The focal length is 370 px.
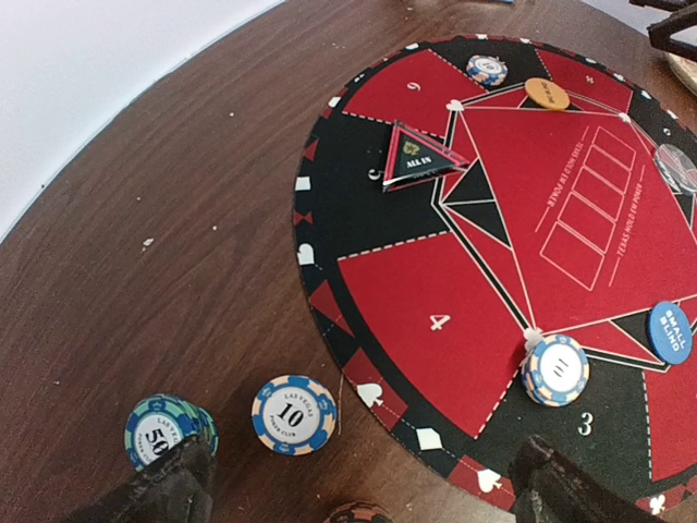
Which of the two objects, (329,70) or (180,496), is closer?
(180,496)

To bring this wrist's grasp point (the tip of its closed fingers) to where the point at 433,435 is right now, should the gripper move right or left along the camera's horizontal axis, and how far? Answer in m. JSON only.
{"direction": "right", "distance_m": 0.040}

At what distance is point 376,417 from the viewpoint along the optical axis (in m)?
0.191

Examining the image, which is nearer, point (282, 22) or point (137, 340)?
point (137, 340)

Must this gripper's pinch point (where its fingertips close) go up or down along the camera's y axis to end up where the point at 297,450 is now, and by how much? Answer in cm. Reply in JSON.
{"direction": "down", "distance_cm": 3.2}

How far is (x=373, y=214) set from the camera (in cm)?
24.4

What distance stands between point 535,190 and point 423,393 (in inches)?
6.85

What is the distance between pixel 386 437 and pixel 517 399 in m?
0.079

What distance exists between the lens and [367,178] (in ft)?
0.845

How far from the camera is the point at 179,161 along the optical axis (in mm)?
275

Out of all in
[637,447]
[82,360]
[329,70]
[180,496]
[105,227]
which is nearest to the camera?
[180,496]

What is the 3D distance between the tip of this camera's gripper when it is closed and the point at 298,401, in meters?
0.083

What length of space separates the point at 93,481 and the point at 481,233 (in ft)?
1.016

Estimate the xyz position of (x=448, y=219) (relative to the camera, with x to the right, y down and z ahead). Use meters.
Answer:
(0.060, -0.036, 0.242)

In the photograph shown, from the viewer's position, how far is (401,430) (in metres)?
0.186

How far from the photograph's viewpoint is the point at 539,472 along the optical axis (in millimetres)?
76

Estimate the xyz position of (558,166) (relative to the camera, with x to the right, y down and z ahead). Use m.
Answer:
(0.165, -0.088, 0.264)

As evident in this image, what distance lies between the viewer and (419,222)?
0.241m

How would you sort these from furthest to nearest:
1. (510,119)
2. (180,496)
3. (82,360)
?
(510,119) → (82,360) → (180,496)

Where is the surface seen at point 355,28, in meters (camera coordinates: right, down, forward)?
(-0.004, -0.281, 0.361)

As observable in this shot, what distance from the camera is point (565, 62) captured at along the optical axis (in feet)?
1.111

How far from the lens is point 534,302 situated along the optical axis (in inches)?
8.50

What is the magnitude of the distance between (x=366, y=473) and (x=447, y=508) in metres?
0.049

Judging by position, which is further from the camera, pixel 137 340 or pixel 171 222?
pixel 171 222

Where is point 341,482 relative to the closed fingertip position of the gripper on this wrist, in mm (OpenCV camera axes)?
(-11, 60, 83)

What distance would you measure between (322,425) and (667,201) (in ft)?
1.130

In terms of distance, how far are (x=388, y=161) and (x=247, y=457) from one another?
8.38 inches
